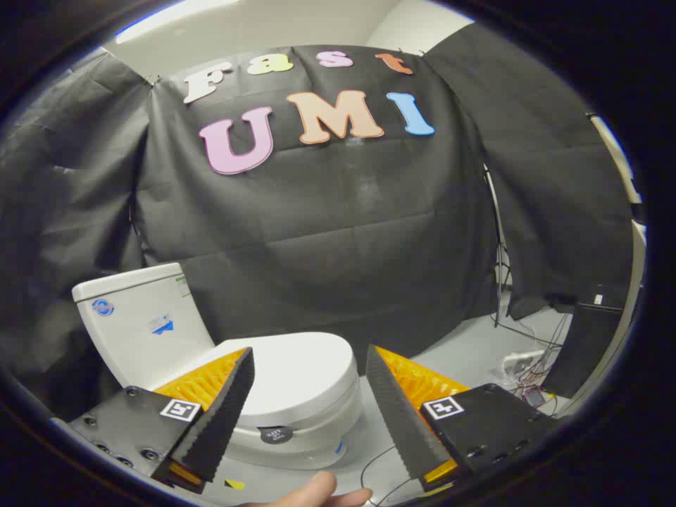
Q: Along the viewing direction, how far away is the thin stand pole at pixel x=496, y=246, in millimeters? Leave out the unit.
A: 965
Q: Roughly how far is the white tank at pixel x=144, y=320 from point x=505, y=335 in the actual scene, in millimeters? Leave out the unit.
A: 1290
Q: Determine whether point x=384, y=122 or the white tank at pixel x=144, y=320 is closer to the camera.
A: white tank at pixel x=144, y=320
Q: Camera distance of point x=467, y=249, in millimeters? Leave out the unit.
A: 869
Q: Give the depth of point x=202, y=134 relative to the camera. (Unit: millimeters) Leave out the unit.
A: 715
